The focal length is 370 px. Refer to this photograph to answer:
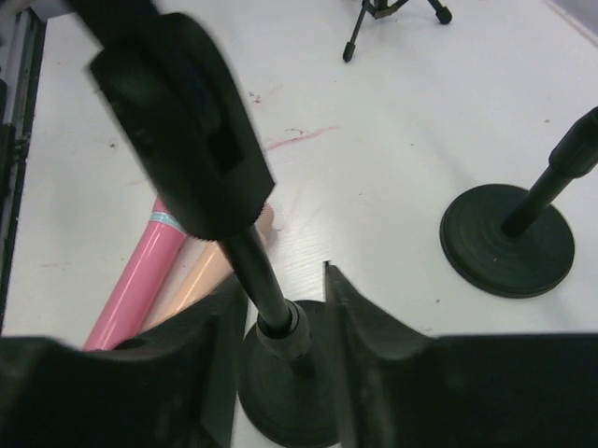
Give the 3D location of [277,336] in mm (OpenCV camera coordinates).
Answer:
(-10, 48, 160)

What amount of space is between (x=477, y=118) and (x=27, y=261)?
1.629 ft

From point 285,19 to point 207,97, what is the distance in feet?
1.777

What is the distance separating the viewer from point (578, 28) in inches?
18.46

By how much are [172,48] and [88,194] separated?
1.301ft

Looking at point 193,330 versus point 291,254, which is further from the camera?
point 291,254

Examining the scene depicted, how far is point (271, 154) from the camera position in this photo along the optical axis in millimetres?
404

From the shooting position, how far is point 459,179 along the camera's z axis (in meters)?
0.367

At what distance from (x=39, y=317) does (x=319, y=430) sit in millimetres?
268

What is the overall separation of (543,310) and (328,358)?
18.1 centimetres

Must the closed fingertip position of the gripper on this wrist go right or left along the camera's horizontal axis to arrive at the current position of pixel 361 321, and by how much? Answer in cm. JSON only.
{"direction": "right", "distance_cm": 2.0}

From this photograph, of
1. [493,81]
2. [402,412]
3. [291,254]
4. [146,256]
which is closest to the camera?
[402,412]

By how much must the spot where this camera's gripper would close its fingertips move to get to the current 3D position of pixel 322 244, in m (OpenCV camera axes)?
(0.026, -0.003, 0.195)

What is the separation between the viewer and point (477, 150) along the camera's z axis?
383 millimetres

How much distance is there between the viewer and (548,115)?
1.314 feet

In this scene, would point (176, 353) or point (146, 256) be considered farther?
point (146, 256)

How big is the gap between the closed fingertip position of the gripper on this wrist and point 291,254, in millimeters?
193

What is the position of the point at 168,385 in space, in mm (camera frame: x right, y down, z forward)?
(-22, 27, 61)

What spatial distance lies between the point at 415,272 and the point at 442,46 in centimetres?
32.3

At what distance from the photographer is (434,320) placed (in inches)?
11.83

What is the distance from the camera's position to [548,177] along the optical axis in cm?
24.8

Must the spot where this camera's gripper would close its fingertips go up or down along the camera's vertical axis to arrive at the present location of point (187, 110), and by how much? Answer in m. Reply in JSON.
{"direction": "up", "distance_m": 0.040}

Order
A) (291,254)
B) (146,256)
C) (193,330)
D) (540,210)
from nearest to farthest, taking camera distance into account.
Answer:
1. (193,330)
2. (540,210)
3. (146,256)
4. (291,254)

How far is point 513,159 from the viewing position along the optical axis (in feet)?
1.230

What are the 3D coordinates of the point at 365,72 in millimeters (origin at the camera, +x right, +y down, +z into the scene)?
(81, -193, 459)

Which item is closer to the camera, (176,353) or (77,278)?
(176,353)

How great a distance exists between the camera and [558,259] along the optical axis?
0.994ft
